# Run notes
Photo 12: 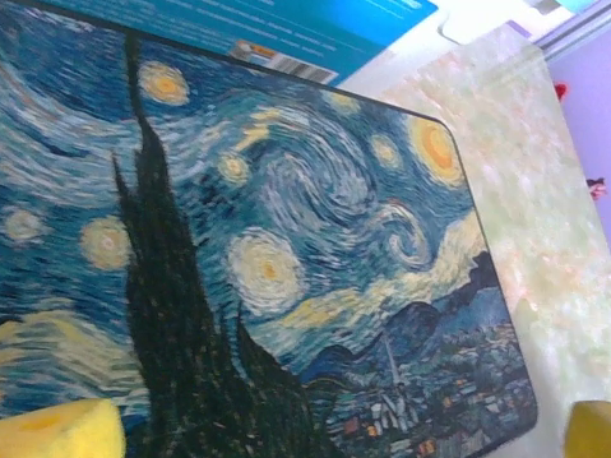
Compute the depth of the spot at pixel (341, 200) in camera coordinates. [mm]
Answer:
212
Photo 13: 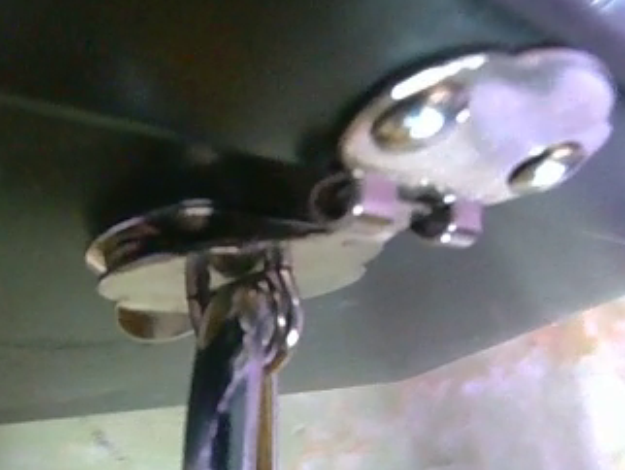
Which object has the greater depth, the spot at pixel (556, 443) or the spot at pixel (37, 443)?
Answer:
spot at pixel (556, 443)
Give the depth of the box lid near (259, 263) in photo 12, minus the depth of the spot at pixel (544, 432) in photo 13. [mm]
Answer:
-147
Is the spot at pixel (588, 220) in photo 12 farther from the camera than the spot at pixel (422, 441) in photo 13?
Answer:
Yep
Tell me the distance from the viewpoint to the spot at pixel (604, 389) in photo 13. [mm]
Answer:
388
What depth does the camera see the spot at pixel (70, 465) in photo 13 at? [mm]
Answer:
144
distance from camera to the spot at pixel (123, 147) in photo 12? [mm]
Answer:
158
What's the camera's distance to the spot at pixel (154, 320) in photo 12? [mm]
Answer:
145
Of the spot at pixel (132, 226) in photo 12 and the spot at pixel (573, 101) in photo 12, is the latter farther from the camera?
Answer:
Yep
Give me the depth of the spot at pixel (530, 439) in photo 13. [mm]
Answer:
311
